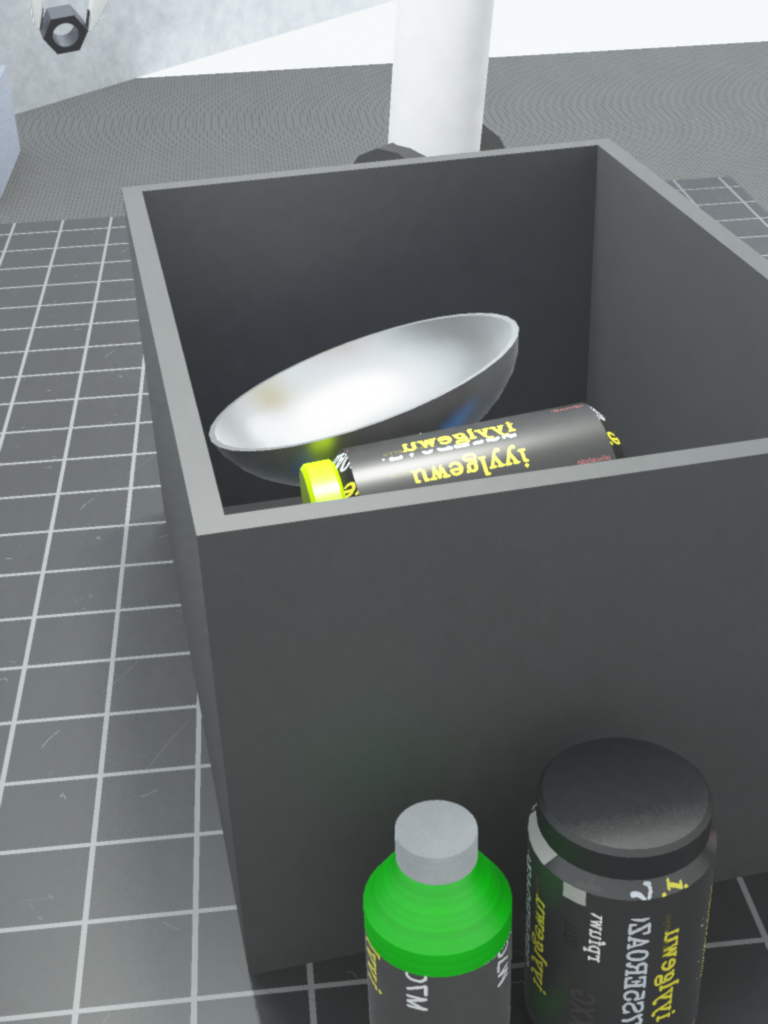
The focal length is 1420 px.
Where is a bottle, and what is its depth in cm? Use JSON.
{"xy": [438, 925], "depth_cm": 50.7}
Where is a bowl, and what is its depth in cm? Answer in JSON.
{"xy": [370, 393], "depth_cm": 78.9}
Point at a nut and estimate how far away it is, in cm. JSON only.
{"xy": [69, 39], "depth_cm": 138.4}
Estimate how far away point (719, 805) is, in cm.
61.4
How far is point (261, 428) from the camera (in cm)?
76.5
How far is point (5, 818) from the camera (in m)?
0.690
